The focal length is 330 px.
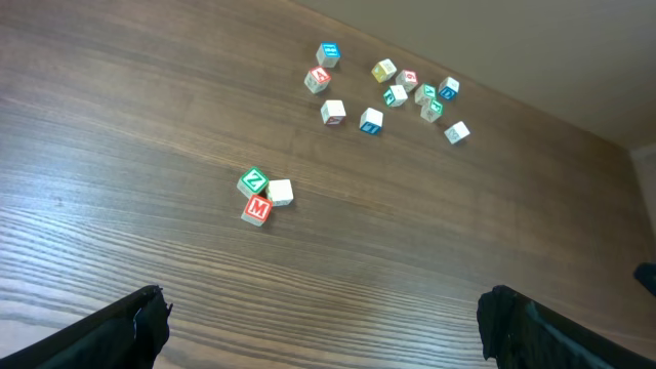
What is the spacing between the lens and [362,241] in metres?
0.51

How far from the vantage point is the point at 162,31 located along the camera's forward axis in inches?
20.22

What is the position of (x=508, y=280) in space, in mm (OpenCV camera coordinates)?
(325, 172, 597)

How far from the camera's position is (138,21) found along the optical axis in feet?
1.66

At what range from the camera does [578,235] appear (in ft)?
2.35

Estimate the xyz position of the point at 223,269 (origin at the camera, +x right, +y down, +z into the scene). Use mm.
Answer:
(-135, 108, 427)

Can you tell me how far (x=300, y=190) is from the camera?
50.7 centimetres

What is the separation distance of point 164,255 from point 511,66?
2.513ft

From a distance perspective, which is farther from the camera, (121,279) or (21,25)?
(21,25)

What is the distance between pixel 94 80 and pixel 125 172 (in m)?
0.14

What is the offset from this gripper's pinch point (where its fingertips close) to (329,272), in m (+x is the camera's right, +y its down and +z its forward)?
(0.002, 0.091, 0.383)

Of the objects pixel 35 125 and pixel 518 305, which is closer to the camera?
pixel 518 305

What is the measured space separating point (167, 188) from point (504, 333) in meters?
0.43

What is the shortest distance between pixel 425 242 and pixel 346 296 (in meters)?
0.17

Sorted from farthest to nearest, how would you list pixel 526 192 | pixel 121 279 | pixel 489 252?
pixel 526 192 > pixel 489 252 > pixel 121 279

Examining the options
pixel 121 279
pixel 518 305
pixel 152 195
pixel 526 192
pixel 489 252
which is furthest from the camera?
pixel 526 192

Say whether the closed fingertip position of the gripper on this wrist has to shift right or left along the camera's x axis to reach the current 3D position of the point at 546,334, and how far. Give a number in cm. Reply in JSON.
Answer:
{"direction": "right", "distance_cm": 4.8}

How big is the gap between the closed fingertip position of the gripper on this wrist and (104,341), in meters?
0.05

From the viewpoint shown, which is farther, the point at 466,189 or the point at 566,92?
the point at 566,92

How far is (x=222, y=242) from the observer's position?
0.44 m

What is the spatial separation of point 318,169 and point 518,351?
45.7 centimetres

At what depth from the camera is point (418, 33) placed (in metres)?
0.68

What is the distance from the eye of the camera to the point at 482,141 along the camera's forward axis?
70.3 cm

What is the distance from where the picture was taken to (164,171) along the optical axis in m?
0.44

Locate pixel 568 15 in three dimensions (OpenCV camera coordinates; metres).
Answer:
(0.441, -0.313, 0.607)

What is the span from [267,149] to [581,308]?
0.67m

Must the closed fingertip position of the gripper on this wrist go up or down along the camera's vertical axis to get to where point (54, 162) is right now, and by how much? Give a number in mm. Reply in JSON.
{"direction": "up", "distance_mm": 61}
